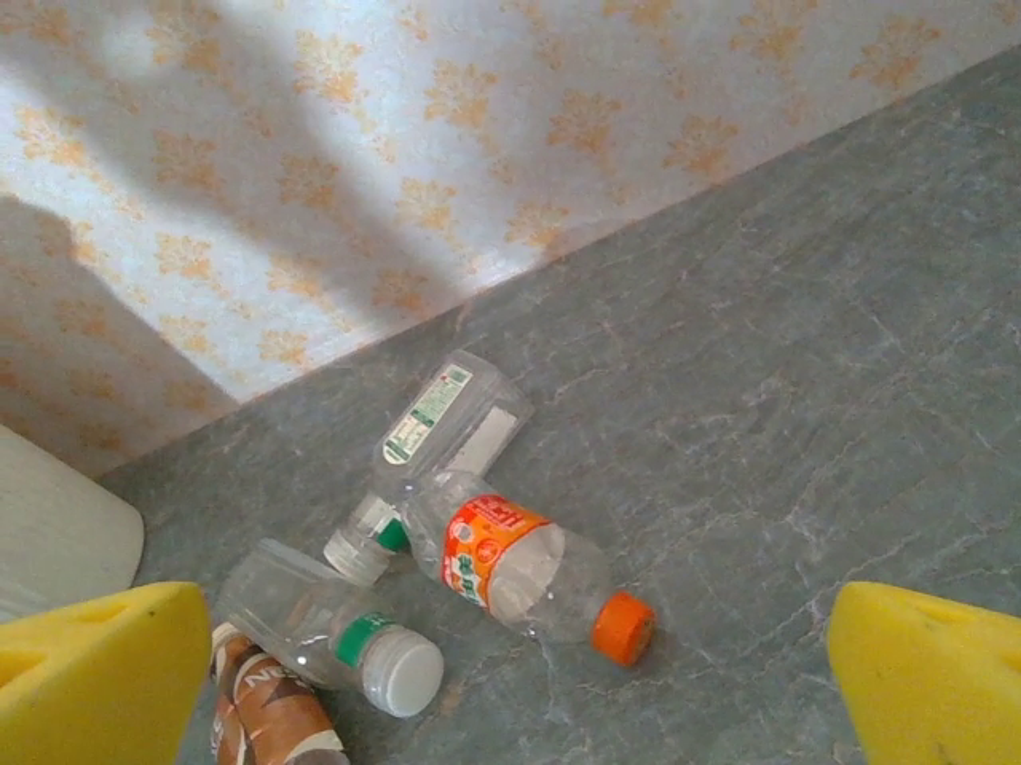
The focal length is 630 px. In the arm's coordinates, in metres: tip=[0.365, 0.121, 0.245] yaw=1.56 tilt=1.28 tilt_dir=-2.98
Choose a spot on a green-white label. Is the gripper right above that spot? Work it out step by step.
Green-white label: pixel (428, 415)
Spot straight below the gripper: below the picture
Error right in the picture: about -0.156 m
Error up in the picture: about 0.226 m
Picture right, in the arm's axes = (cos(yaw), sin(yaw)) = (cos(1.56), sin(1.56)) = (0.011, 1.000)
Picture up, in the arm's axes = (-sin(yaw), cos(yaw)) = (-1.000, 0.011)
Move = error right * picture right + error up * picture up = -0.156 * (0.011, 1.000) + 0.226 * (-1.000, 0.011) = (-0.228, -0.154) m
New position = tip + move = (0.365, 0.121) + (-0.228, -0.154) = (0.137, -0.033) m
Length of the move = sqrt((-0.228)^2 + (-0.154)^2) = 0.275 m
Lined up (within 0.02 m)? 0.275 >= 0.02, so no
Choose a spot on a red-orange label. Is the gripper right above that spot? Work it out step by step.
Red-orange label: pixel (477, 539)
Spot straight below the gripper: below the picture
Error right in the picture: about -0.118 m
Error up in the picture: about 0.129 m
Picture right, in the arm's axes = (cos(yaw), sin(yaw)) = (cos(1.56), sin(1.56)) = (0.011, 1.000)
Picture up, in the arm's axes = (-sin(yaw), cos(yaw)) = (-1.000, 0.011)
Move = error right * picture right + error up * picture up = -0.118 * (0.011, 1.000) + 0.129 * (-1.000, 0.011) = (-0.130, -0.117) m
New position = tip + move = (0.365, 0.121) + (-0.130, -0.117) = (0.235, 0.004) m
Length of the move = sqrt((-0.130)^2 + (-0.117)^2) = 0.175 m
Lined up (within 0.02 m)? 0.175 >= 0.02, so no
